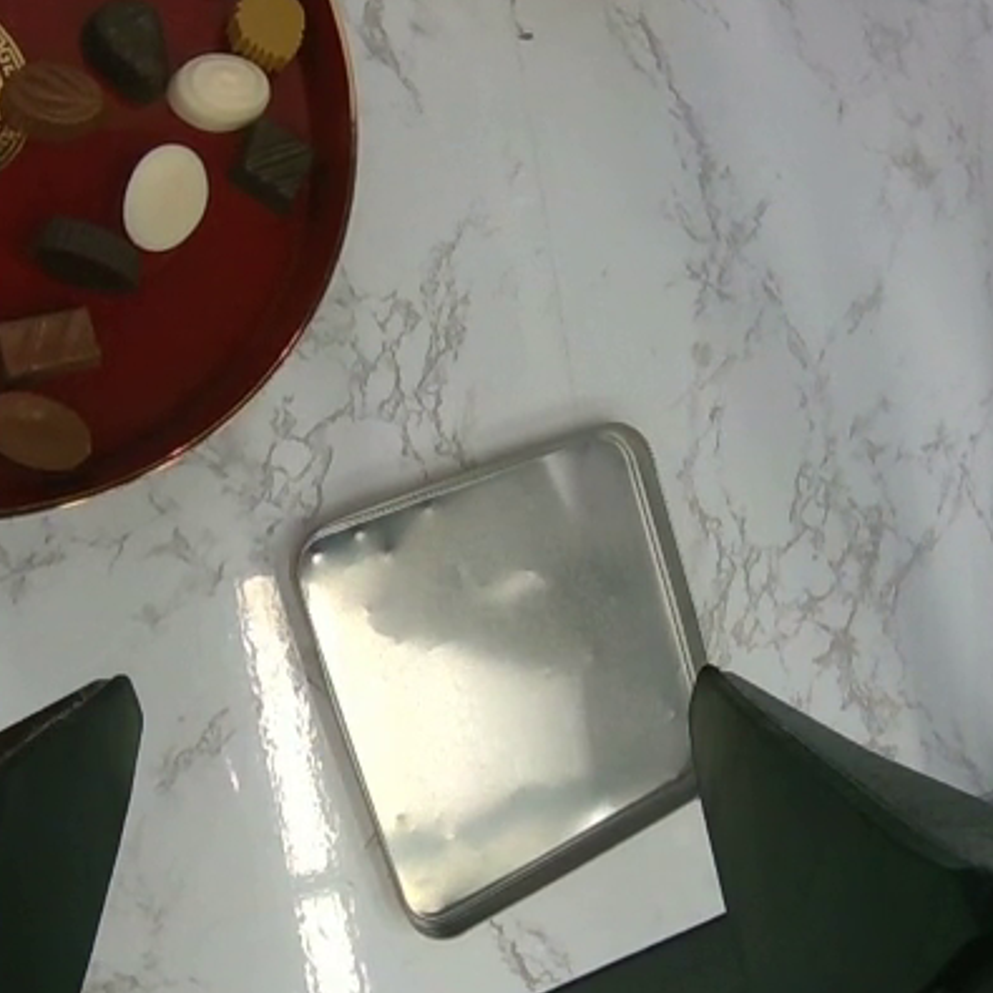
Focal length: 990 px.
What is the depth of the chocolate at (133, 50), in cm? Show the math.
Actual span ≈ 2.9 cm
Edges: (84, 50), (164, 50)
Apparent span = 164 − 84 = 80 px
Distance = focal length × actual span / apparent span = 990 × 2.9 / 80 = 35.9 cm
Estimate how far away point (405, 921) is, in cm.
42.0
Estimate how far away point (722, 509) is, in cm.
49.6
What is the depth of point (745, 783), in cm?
12.5
